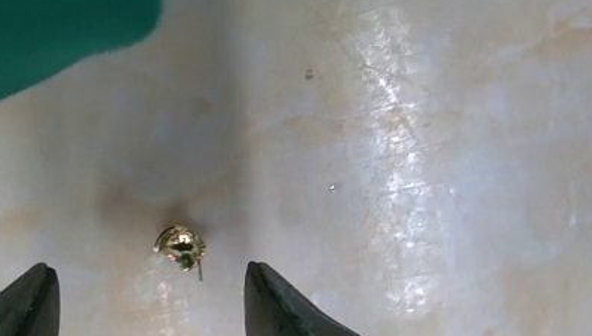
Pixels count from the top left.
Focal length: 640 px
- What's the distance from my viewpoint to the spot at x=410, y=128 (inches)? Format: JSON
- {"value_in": 6.3}
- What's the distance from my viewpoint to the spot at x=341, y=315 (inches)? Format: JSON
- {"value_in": 6.9}
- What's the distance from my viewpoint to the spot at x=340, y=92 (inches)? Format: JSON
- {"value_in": 6.1}
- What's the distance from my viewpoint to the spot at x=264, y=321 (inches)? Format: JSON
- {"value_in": 4.8}
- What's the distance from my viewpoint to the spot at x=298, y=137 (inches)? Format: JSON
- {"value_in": 6.2}
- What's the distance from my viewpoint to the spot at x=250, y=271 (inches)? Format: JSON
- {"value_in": 5.8}
